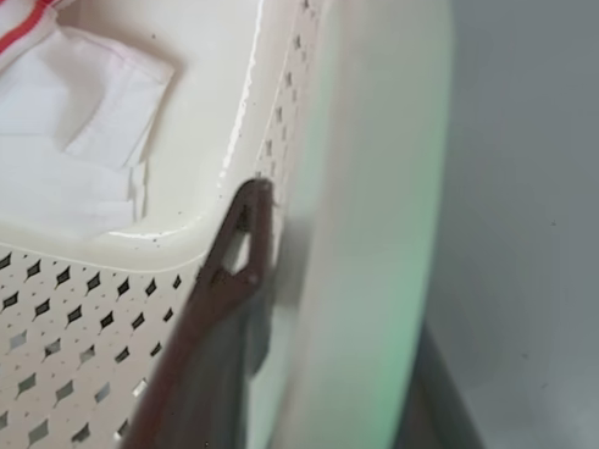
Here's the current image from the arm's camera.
> depth from camera for the spot at <17, 228>
(Unit: millimetres) A rough figure will do. Answer in JSON.
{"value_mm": 259}
> Estimate depth: the spot at <29, 168>. (Unit: millimetres) A rough figure will do. Answer in JSON.
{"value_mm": 244}
> the depth at the spot at <44, 128>? (Unit: millimetres) A rough figure will do. Answer in JSON.
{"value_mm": 231}
> Checking: how far is the spot at <18, 86> from my camera right now? (Unit: millimetres) A rough figure will do. Answer in JSON.
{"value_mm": 216}
> what depth is the spot at <51, 59> at
(Unit: millimetres) A rough figure will do. Answer in JSON.
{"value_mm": 213}
> For the log: distance between the spot at <18, 86> and the spot at <51, 59>? (Unit: millimetres) A rough figure will do. Answer in JSON.
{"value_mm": 17}
